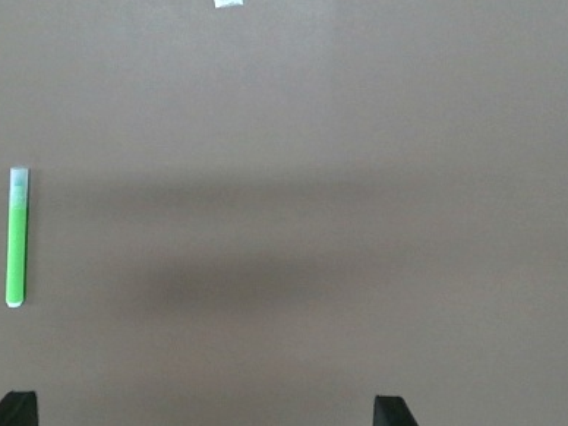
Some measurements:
- pixel (x=46, y=258) depth: 20.6 inches
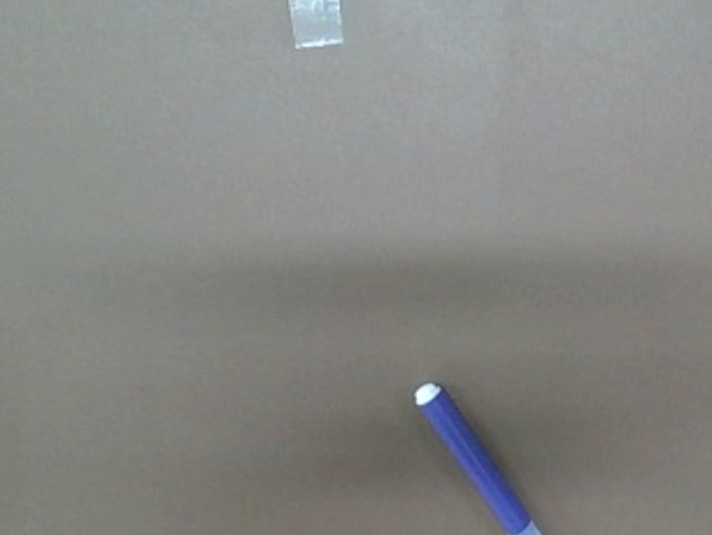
- pixel (x=184, y=75) depth: 18.6 inches
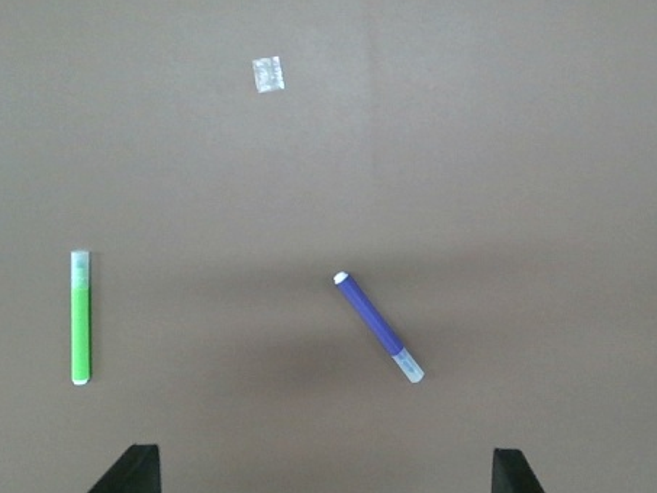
- pixel (x=164, y=248) depth: 21.7 inches
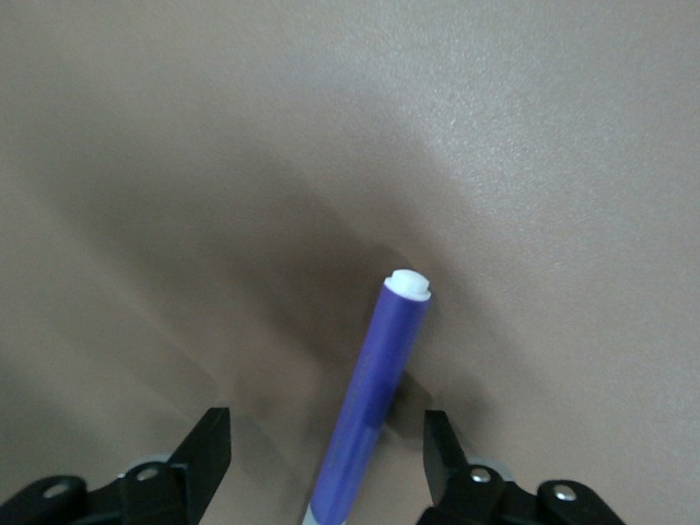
- pixel (x=645, y=488) depth: 6.0 inches
